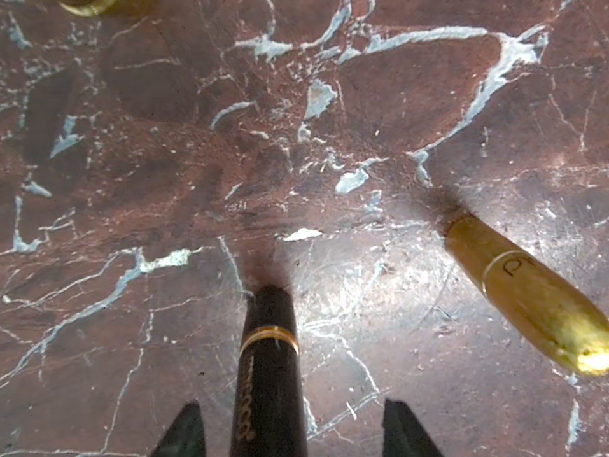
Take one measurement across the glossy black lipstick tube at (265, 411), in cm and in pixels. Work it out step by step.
True size: about 1.9 cm
Edge pixels: (234, 409), (303, 415)
Apparent size = sqrt((303 - 234)^2 + (415 - 409)^2) = 69 px
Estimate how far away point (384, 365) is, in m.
0.183
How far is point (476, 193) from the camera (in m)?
0.167
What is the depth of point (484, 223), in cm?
16.5
